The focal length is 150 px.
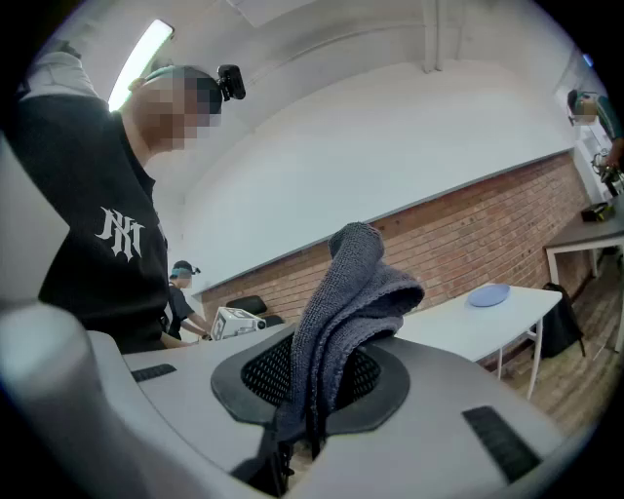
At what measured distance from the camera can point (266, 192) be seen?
1243 mm

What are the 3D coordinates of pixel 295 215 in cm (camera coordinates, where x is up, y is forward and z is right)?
(24.8, 109.5, -13.0)

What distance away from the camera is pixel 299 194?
1.105 m

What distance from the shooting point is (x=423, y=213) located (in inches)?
34.73

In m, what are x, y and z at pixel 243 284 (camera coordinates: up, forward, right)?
(-0.361, 1.403, -0.711)

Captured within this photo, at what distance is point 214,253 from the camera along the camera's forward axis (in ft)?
4.726

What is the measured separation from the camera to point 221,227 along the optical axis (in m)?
1.436

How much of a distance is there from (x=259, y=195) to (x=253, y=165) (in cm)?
42.4

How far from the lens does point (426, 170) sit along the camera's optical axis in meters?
0.774

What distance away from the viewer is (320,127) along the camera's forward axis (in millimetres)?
1130

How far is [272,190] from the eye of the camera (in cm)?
121.9

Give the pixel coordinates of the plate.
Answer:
[487, 295]

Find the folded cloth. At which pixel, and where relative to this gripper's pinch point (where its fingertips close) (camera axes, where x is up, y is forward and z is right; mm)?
(346, 303), offset (24, -31, 25)

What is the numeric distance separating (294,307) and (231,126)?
7.106 feet

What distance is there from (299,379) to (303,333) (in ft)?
0.113

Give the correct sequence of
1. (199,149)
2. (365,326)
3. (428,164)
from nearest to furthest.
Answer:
(365,326) → (428,164) → (199,149)

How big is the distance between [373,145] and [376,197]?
442 mm

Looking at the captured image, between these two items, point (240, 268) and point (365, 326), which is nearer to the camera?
point (365, 326)

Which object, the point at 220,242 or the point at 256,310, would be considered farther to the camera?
the point at 220,242
